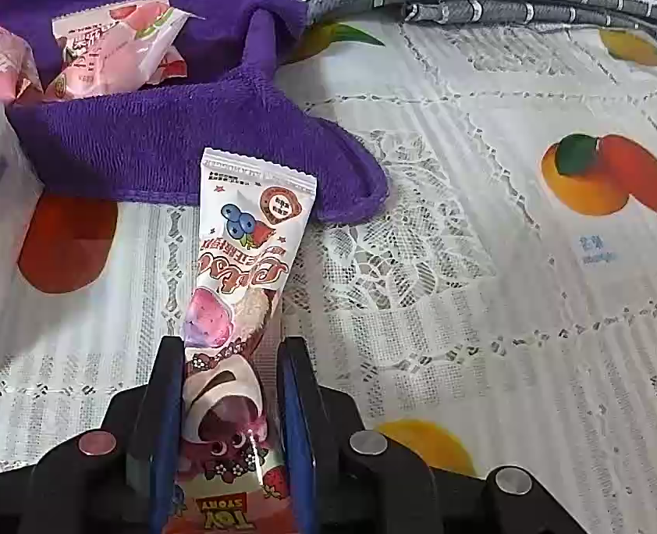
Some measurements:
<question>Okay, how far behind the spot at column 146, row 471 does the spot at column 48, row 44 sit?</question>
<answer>166 mm more distance.</answer>
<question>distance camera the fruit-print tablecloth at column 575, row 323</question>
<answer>It's 140 mm away.</answer>
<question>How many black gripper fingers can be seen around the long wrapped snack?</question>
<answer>Two</answer>
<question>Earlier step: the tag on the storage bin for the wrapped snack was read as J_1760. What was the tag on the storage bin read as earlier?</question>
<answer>J_1760</answer>
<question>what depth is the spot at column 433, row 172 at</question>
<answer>Estimated at 177 mm.</answer>
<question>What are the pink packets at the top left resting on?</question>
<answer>A purple cloth</answer>
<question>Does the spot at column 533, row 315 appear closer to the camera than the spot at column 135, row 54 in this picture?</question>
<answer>Yes</answer>
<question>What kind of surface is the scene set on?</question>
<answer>It is a surface covered with a white lace-patterned tablecloth printed with fruit.</answer>
